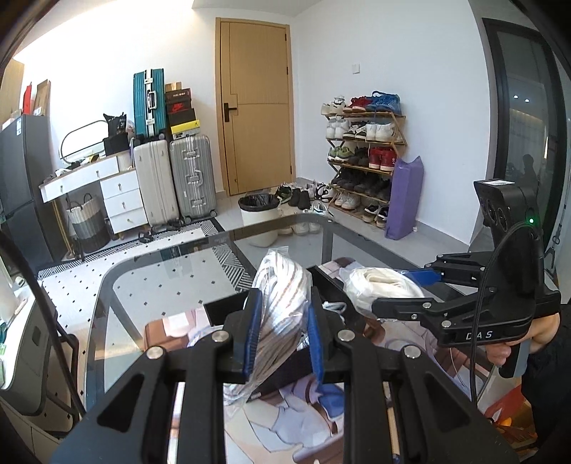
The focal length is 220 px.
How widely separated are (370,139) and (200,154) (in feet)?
4.187

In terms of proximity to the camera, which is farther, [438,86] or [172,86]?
[172,86]

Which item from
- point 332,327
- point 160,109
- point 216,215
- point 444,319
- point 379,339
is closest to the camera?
point 332,327

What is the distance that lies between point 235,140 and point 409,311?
246.0cm

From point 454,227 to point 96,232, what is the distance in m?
2.785

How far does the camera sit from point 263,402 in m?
0.202

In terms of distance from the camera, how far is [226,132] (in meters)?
2.143

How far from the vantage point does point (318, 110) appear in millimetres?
2016

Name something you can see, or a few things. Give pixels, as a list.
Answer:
- black box (228, 307)
- glass table (143, 286)
- bagged striped rope (282, 307)

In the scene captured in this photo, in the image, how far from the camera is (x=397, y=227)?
1.386 m

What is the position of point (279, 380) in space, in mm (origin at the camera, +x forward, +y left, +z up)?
(205, 5, -157)

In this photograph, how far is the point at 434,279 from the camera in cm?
19.1

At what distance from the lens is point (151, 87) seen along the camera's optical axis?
120.0 centimetres

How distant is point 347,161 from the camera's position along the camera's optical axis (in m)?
1.637

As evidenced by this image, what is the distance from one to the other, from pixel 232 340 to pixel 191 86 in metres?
2.505

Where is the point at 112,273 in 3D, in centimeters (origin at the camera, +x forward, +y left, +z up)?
(42.2, 43.2, -9.0)

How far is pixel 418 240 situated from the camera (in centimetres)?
137.4

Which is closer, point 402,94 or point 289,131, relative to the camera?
point 402,94
